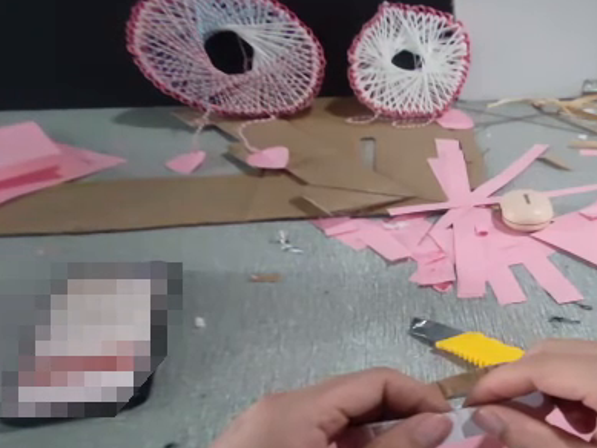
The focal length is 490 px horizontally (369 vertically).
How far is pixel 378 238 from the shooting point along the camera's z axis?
18.27 inches

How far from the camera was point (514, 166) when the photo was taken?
1.789 feet

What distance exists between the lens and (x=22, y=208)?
62.2cm

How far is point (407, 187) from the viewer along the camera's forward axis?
0.525m

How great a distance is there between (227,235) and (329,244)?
0.095m

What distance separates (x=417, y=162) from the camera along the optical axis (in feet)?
1.898

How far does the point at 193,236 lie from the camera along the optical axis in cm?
52.8

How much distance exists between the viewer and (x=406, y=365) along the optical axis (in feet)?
1.042

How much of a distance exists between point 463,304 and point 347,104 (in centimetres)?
50.6

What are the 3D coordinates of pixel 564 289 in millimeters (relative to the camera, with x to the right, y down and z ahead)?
(198, 58, 343)

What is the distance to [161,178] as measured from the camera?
25.64 inches

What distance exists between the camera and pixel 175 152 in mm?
705

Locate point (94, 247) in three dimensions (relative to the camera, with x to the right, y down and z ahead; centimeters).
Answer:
(-15.9, 3.4, 53.4)

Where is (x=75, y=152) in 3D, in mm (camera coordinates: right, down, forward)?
(-220, -90, 737)
